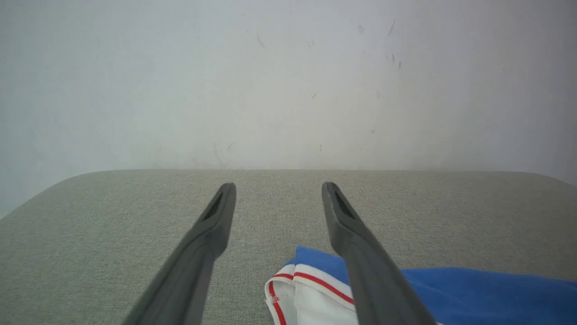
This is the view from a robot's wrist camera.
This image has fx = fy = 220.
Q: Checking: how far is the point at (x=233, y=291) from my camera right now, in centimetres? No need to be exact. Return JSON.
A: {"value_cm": 21}
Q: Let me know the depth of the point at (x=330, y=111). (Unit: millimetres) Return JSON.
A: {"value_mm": 525}
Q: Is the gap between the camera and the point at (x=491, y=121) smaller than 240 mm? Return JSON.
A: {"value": false}
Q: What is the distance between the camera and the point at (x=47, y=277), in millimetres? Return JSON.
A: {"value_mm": 217}
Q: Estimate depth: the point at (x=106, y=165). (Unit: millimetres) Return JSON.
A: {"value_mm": 582}
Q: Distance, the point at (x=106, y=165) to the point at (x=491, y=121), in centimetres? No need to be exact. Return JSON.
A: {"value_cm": 100}
